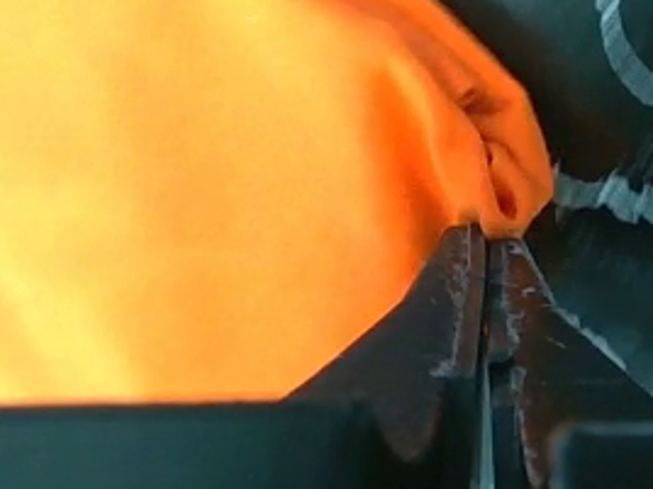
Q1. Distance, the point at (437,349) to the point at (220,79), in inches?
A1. 3.0 in

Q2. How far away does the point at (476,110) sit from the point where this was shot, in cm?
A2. 14.0 cm

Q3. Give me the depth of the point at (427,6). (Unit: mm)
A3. 150 mm

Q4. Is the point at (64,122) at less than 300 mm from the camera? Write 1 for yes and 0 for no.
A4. 1

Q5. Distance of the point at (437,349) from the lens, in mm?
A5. 100 mm

